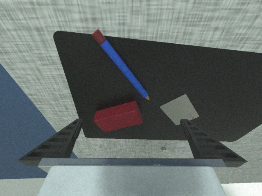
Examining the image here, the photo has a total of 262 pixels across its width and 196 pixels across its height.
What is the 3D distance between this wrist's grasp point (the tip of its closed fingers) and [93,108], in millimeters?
130

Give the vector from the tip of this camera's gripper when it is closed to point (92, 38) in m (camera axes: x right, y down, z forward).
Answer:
(-0.048, -0.097, 0.019)

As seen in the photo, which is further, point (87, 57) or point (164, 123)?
point (164, 123)

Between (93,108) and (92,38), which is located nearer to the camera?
(92,38)

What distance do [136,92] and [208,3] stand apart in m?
0.141

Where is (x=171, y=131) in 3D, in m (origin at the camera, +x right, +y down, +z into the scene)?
(0.106, 0.086, 0.293)

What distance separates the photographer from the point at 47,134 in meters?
2.044

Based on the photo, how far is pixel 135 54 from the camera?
15.5cm

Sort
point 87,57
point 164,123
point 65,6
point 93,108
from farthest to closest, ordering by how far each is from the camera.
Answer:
point 164,123 → point 93,108 → point 87,57 → point 65,6

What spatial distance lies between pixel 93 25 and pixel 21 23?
0.264ft

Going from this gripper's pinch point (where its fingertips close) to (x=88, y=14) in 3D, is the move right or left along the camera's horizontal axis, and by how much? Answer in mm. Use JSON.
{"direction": "left", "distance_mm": 48}

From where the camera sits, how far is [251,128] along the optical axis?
0.974 ft

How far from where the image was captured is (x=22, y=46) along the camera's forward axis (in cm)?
14.5

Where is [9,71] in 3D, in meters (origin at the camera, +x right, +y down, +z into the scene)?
(-0.178, -0.039, 0.167)

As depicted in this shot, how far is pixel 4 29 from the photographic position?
0.431ft

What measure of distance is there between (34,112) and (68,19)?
6.652ft

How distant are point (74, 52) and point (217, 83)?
0.228m

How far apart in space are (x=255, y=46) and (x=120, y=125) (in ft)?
0.776

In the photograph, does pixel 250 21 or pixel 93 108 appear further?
pixel 93 108

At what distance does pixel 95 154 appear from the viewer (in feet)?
1.245

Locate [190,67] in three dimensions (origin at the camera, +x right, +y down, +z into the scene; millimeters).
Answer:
(89, -46, 171)

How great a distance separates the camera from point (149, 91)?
7.91 inches

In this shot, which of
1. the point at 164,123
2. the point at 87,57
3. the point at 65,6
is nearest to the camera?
the point at 65,6

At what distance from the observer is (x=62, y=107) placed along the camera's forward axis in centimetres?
22.3

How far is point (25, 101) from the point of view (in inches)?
58.71

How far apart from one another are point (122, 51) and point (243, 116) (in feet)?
0.997

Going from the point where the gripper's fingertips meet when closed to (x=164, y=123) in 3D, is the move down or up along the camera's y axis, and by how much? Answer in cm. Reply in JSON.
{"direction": "down", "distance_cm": 3.6}
